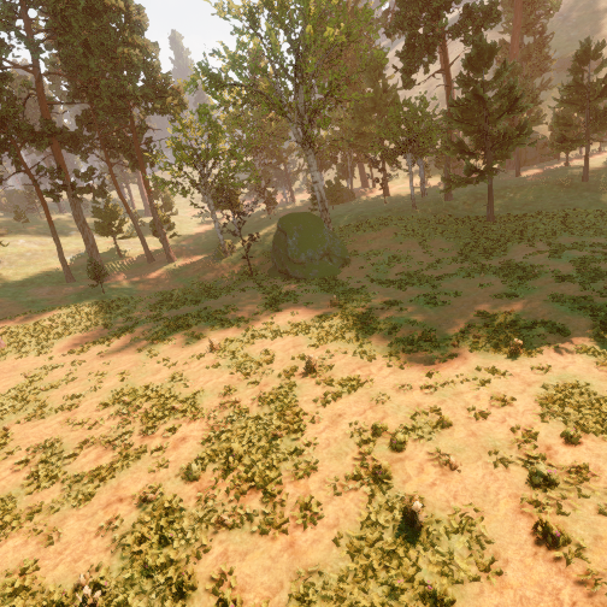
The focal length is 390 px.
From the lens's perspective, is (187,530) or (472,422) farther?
(472,422)

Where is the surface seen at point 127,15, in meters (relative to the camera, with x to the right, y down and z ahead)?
(-16.47, -26.94, 36.20)

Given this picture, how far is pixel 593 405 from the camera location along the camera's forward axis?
12824 millimetres

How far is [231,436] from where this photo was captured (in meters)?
14.4

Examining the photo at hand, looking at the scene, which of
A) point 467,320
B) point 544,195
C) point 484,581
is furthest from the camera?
point 544,195

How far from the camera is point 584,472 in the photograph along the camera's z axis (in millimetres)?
10257

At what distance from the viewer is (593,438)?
11.5 metres

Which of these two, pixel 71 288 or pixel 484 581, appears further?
pixel 71 288

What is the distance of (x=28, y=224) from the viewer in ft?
207

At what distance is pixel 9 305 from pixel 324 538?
37.4 m

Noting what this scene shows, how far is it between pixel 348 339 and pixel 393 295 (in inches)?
265

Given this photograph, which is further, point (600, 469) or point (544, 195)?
point (544, 195)

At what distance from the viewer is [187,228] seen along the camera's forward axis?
67.0 meters

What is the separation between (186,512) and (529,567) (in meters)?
9.02

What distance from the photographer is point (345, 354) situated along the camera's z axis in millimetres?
18838

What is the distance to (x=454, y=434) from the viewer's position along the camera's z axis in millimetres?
12673

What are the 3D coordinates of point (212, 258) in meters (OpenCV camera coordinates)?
(-9.99, -4.97, 42.49)

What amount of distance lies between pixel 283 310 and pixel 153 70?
94.6 feet

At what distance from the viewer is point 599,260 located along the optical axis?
23.8m

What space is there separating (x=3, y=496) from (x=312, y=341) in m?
13.9

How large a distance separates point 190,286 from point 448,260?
23.6 meters

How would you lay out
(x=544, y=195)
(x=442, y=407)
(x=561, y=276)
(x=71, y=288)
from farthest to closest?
(x=71, y=288) → (x=544, y=195) → (x=561, y=276) → (x=442, y=407)

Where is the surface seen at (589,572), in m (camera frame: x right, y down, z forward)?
(5.74, 5.40, 7.68)
